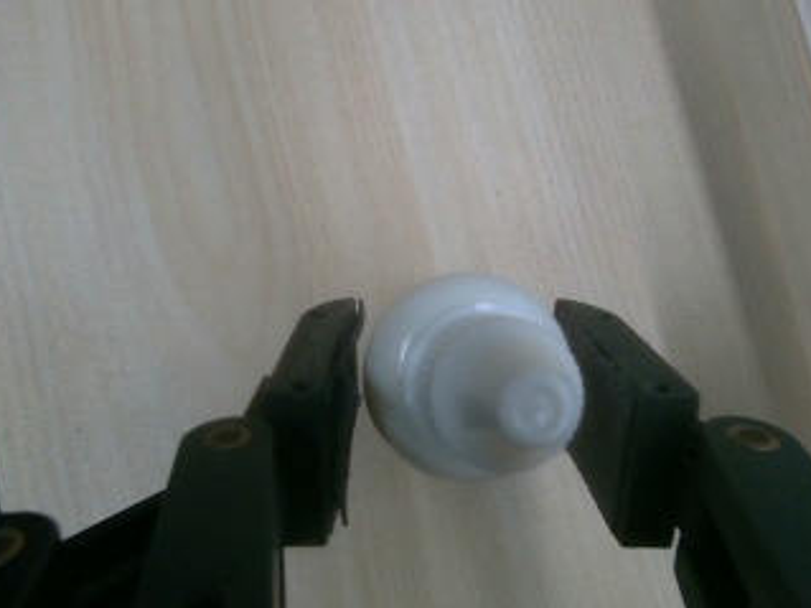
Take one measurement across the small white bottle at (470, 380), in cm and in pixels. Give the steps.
Physical span ≈ 3.2 cm
Edge pixels: (437, 278), (502, 474)
Span in pixels = √((502 − 437)² + (474 − 278)²) = 206 px
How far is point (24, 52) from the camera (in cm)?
12.6
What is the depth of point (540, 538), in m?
0.128
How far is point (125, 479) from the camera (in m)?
0.125
